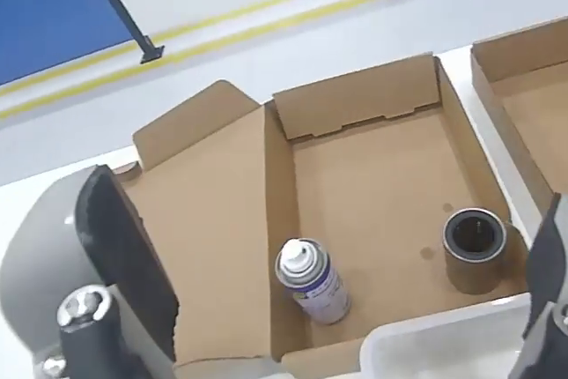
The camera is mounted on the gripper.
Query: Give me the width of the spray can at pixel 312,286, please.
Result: Looks like 1.7 inches.
